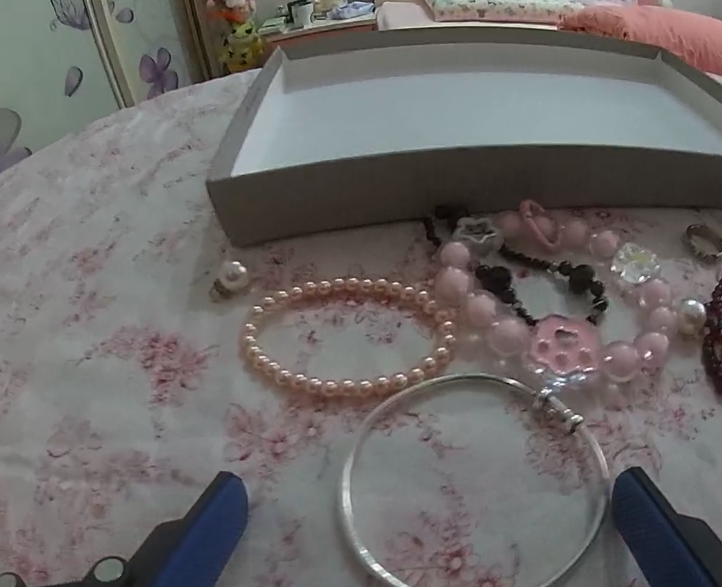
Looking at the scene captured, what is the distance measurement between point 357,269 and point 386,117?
0.129 meters

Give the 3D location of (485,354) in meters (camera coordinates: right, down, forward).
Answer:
(0.039, 0.019, 0.133)

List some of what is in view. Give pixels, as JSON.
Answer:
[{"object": "thin silver bangle", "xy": [474, 492]}]

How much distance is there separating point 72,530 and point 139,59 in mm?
1743

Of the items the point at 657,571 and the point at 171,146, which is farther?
the point at 171,146

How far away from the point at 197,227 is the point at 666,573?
222 millimetres

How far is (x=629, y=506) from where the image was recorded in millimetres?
82

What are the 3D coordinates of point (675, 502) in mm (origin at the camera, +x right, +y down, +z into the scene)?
(86, 56, 89)

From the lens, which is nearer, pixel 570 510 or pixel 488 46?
pixel 570 510

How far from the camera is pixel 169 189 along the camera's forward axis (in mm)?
239

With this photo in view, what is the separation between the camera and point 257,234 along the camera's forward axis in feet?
0.594

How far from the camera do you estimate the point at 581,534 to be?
9.0 centimetres

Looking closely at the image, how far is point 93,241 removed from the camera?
0.222 metres

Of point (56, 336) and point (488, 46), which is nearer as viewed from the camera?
point (56, 336)

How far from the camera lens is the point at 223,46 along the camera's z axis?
1825 mm

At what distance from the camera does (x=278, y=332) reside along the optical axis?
15.2cm

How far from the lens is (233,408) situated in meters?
0.134

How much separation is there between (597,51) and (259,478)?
0.383 m
